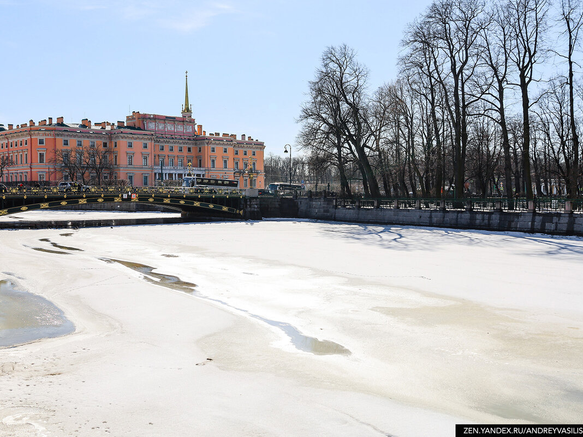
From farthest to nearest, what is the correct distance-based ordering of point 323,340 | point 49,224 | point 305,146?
point 305,146
point 49,224
point 323,340

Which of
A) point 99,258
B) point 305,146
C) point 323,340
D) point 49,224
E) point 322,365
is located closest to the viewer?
point 322,365

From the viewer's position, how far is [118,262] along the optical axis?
72.9 ft

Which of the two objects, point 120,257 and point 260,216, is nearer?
point 120,257

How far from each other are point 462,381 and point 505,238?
26.4m

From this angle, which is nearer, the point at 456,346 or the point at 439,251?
the point at 456,346

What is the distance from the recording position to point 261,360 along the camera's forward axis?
9342 mm

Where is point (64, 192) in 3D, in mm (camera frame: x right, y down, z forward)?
(-19373, -2186, 45547)

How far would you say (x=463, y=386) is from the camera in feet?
26.9

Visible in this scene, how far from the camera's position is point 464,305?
13.8m

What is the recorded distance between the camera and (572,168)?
1626 inches

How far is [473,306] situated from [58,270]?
1461 cm

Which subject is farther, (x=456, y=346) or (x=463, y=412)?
(x=456, y=346)

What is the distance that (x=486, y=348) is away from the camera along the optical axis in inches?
394

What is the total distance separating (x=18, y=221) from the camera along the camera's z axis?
48.5 metres

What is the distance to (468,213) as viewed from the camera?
4100cm

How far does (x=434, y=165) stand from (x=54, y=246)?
105 feet

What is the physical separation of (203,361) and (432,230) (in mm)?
33102

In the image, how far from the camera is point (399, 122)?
50.0 metres

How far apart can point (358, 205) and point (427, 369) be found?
144 feet

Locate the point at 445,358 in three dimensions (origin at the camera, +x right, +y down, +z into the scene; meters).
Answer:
(2.69, 2.45, 9.50)

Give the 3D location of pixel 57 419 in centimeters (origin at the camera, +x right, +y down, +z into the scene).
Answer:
(-290, 248, 660)

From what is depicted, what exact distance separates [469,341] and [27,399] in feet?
25.4
